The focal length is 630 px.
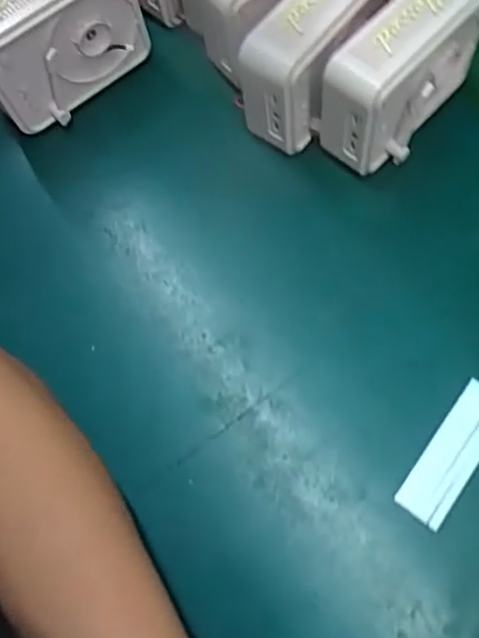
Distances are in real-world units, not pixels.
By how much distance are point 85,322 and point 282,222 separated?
155 millimetres

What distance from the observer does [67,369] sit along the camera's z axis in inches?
16.79

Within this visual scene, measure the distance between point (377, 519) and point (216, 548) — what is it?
9.5cm

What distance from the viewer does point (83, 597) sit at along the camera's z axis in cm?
30.4

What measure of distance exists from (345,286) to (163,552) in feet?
0.659

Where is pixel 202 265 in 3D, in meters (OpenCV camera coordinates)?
(-0.026, -0.039, 0.453)

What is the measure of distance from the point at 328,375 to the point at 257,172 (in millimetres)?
164

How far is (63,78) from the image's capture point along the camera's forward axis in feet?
1.541

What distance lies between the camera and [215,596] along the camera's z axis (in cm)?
37.3

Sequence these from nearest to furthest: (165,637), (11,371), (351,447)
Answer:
1. (165,637)
2. (11,371)
3. (351,447)

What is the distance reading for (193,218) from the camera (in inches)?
18.48

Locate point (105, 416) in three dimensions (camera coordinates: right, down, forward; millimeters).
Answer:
(-85, 61, 416)

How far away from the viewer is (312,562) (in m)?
0.375

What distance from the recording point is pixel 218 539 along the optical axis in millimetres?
385

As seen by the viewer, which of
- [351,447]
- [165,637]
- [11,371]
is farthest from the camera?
[351,447]

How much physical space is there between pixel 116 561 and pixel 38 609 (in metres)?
0.039

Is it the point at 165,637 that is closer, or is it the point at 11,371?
the point at 165,637

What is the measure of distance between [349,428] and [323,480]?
0.115 feet

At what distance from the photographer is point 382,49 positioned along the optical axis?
372 mm

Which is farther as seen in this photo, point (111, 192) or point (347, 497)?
point (111, 192)

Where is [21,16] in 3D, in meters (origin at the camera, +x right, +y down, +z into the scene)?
(-0.146, -0.203, 0.417)

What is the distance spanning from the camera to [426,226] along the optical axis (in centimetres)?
42.8
